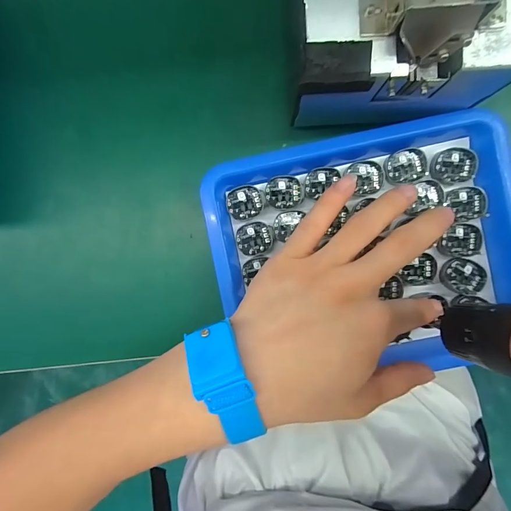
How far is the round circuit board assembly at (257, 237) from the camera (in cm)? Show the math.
Endpoints: (235, 239), (273, 239)
True size: about 2.8 cm
Apparent size = 273 - 235 = 38 px
Focal length: about 330 px
Distance from the camera = focal length * true size / apparent size = 330 * 2.8 / 38 = 24.3 cm
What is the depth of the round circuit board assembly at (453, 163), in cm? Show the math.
Endpoints: (430, 165), (477, 165)
True size: about 3.4 cm
Apparent size = 477 - 430 = 47 px
Distance from the camera = focal length * true size / apparent size = 330 * 3.4 / 47 = 23.9 cm
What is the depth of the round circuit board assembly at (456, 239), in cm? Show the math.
Endpoints: (436, 244), (482, 243)
True size: about 3.3 cm
Apparent size = sqrt((482 - 436)^2 + (244 - 243)^2) = 46 px
Distance from the camera = focal length * true size / apparent size = 330 * 3.3 / 46 = 23.7 cm
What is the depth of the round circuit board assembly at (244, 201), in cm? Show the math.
Endpoints: (226, 202), (263, 202)
True size: about 2.7 cm
Apparent size = 263 - 226 = 37 px
Distance from the camera = focal length * true size / apparent size = 330 * 2.7 / 37 = 24.1 cm
